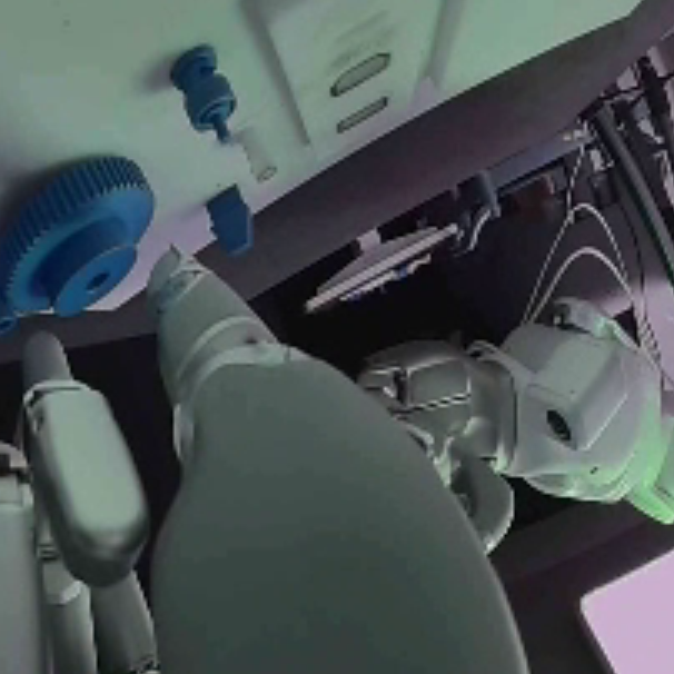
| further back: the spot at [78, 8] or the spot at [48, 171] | the spot at [48, 171] |
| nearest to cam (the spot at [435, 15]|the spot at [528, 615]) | the spot at [435, 15] |
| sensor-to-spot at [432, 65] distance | 19.6cm |
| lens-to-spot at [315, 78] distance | 14.7cm |
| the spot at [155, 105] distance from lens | 12.1cm |
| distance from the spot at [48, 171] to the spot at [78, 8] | 5.6cm |
